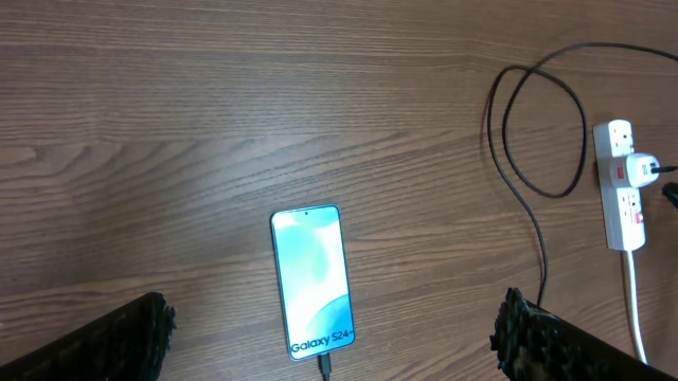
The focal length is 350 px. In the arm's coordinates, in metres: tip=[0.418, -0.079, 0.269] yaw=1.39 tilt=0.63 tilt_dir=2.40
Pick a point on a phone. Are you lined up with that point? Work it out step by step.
Phone: at (307, 228)
Spot straight below the gripper: (239, 239)
Gap right in the picture ≈ 0.069 m
Gap up in the picture ≈ 0.012 m
Picture right, in the arm's axes = (cos(yaw), sin(yaw)) = (cos(1.39), sin(1.39)) = (0.180, 0.984)
Picture up, in the arm's axes = (-sin(yaw), cos(yaw)) = (-0.984, 0.180)
Move = gap right * picture right + gap up * picture up = 0.069 * (0.180, 0.984) + 0.012 * (-0.984, 0.180) = (0.001, 0.070) m
Goal = tip + move = (0.418, -0.079) + (0.001, 0.070) = (0.419, -0.009) m
Distance to move = sqrt(0.001^2 + 0.070^2) = 0.070 m
Lined up (within 0.02 m)? 0.070 >= 0.02, so no
